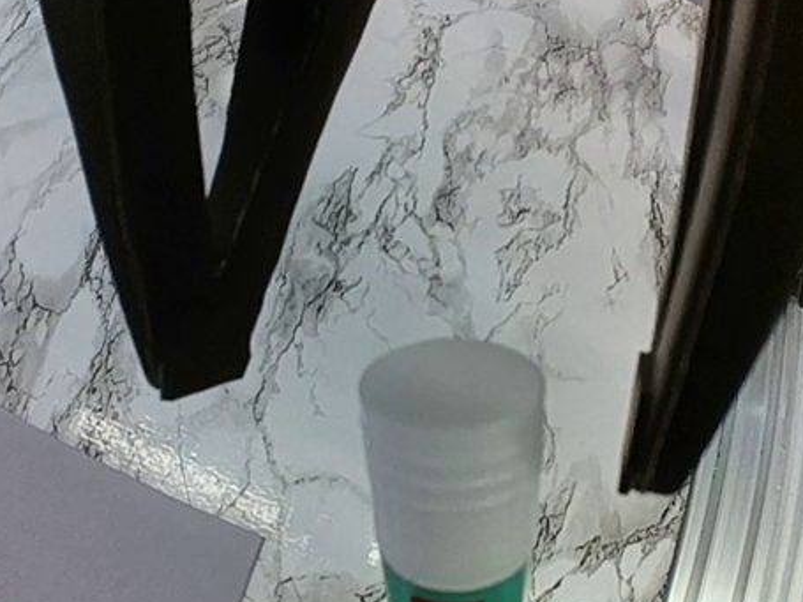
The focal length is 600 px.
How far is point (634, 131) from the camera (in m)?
0.347
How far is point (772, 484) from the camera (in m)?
0.282
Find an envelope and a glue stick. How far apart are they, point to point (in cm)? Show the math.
Envelope: at (124, 579), depth ≈ 20.4 cm
Glue stick: at (450, 406), depth ≈ 5.7 cm
Offset in the image plane ≈ 16.6 cm
Depth offset = 20.4 − 5.7 = 14.7 cm
Straight-line distance = √(offset in the image plane² + depth offset²) = √(16.6² + 14.7²) = 22.2 cm
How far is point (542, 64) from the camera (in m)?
0.352
